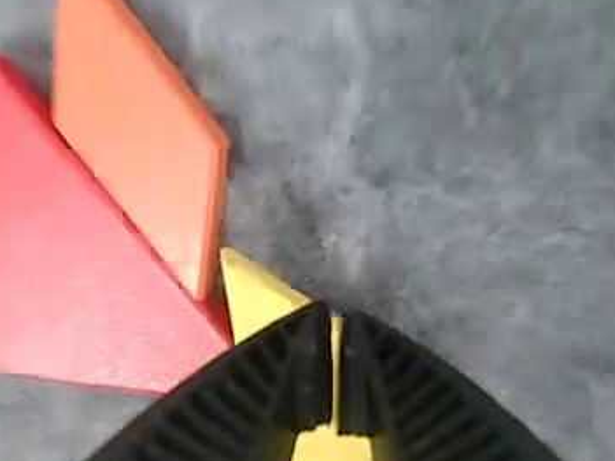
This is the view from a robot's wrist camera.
<question>State how much farther from the camera the surface at (223,200) is than the surface at (163,444). No need to be exact.</question>
<answer>74 millimetres</answer>
<question>Quick one: depth of the surface at (480,214)? No need to be exact.</question>
<answer>167 millimetres</answer>
<question>What's the difference between how far the surface at (589,339) is and how far the surface at (435,361) is from the camera? No need to be exact.</question>
<answer>60 millimetres</answer>
<question>Please tell me the depth of the surface at (107,307) as seen from the camera. No need to be exact.</question>
<answer>171 millimetres</answer>
<question>At what distance from the camera does the surface at (321,107) appear? No need to be exact.</question>
<answer>164 millimetres</answer>
